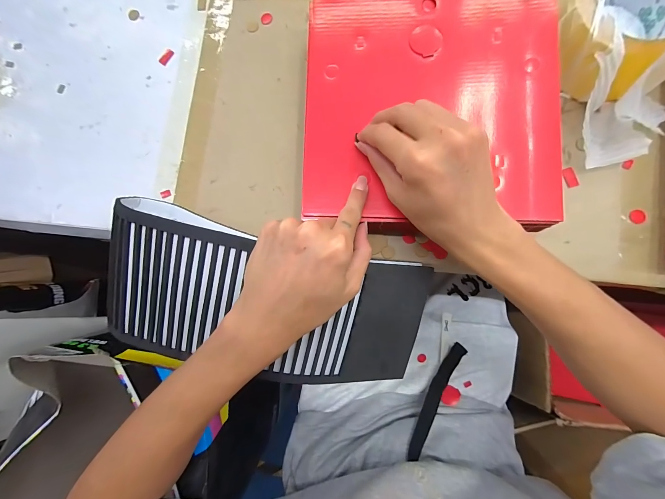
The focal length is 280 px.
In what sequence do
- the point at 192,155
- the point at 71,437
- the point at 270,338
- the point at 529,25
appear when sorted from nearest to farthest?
the point at 270,338, the point at 529,25, the point at 192,155, the point at 71,437

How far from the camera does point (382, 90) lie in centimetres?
26.7

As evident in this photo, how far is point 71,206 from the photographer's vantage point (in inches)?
13.52

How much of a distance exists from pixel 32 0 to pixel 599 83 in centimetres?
64.4

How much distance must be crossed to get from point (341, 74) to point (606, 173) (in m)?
0.277

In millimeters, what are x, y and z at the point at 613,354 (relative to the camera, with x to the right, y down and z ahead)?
(203, 76, 205)

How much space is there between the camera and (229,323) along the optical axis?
20.4cm

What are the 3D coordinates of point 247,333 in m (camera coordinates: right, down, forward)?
(-0.060, 0.058, 0.198)

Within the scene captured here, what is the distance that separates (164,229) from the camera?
0.234 m

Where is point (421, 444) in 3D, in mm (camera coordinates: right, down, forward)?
(112, 245, 358)

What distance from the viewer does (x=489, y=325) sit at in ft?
1.457

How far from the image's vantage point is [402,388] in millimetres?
411

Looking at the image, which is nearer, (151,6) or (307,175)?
(307,175)

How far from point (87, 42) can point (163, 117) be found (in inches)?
5.97

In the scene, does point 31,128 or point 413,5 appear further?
point 31,128

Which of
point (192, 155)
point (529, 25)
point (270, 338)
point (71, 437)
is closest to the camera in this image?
point (270, 338)

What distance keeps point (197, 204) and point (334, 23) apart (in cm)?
22.8

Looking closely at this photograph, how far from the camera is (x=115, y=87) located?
0.341 metres

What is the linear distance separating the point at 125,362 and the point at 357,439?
30.0 centimetres

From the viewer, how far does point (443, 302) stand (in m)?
0.482

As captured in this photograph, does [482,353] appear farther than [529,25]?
Yes

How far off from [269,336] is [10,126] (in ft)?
1.422

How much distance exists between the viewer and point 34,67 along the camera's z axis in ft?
1.176
